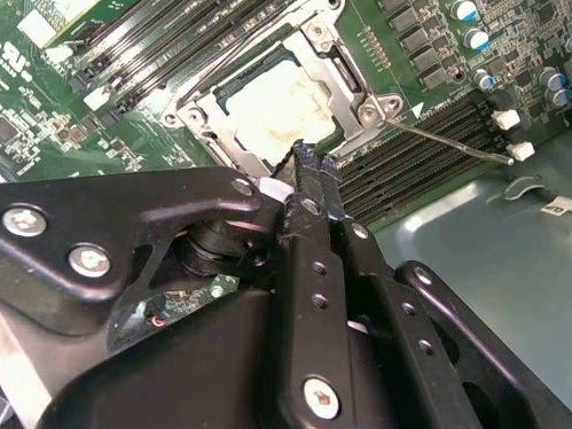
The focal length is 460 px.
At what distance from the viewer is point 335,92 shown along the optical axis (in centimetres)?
21.0

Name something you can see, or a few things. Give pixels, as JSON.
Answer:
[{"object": "thin wire lever", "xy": [448, 141]}]

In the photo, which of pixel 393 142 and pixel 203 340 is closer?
pixel 203 340

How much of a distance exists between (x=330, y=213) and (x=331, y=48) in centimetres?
10.4

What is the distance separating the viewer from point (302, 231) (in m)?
0.11

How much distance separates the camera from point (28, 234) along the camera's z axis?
0.218 feet

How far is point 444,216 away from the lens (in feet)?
0.81

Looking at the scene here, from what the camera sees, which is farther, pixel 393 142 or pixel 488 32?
pixel 393 142

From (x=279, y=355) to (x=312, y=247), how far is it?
3.5cm

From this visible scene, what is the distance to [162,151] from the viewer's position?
0.762 ft

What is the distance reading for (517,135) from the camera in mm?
211

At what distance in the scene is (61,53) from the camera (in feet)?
0.61

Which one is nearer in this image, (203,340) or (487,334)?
(203,340)

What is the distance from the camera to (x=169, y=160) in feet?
0.77

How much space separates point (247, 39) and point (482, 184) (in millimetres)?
144

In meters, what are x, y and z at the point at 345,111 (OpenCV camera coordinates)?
(0.028, -0.049, 0.215)

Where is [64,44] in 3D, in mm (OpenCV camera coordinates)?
(-90, -69, 180)

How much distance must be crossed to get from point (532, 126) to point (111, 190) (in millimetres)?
216
